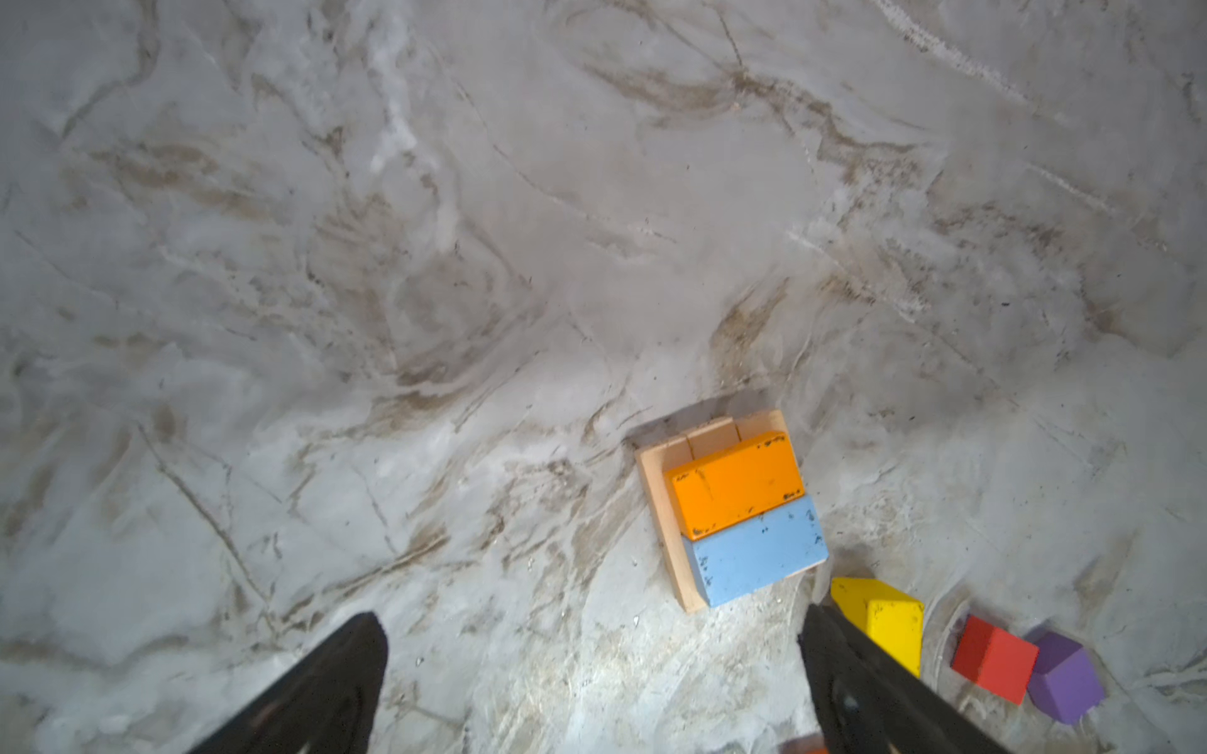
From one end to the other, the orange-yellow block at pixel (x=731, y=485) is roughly 0.061 m.
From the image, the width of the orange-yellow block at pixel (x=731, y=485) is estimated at 0.031 m.
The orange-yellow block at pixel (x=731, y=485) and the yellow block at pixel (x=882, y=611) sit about 0.093 m from each other.
